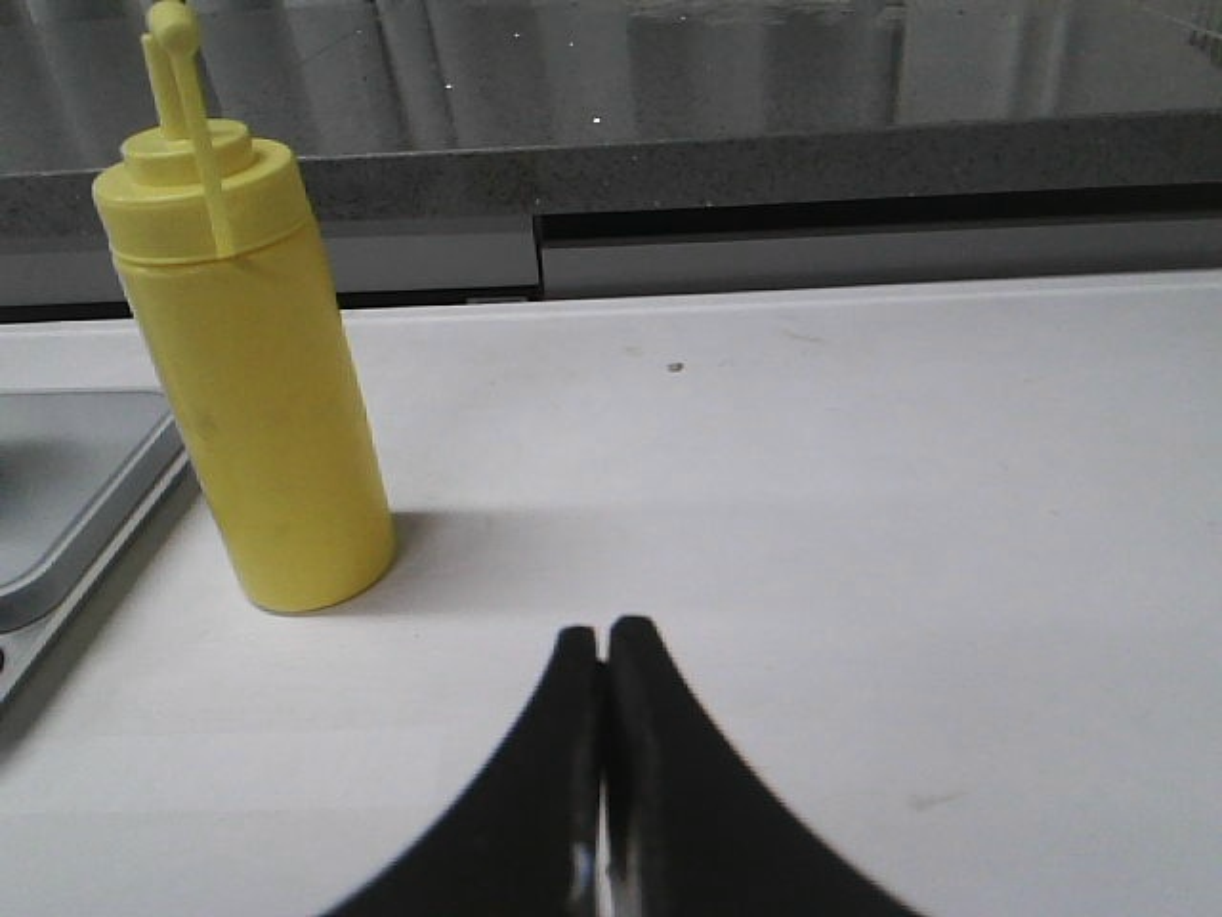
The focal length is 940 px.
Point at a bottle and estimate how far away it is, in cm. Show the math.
Pixel: (205, 214)
Opposite edges: (145, 336), (329, 275)
Apparent size = sqrt((329 - 145)^2 + (336 - 275)^2) = 194 px
Actual size: about 5.9 cm
Distance from the camera = focal length * actual size / apparent size = 940 * 5.9 / 194 = 28.6 cm
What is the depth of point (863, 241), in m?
0.564
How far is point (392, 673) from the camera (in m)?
0.330
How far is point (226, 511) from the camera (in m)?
0.333
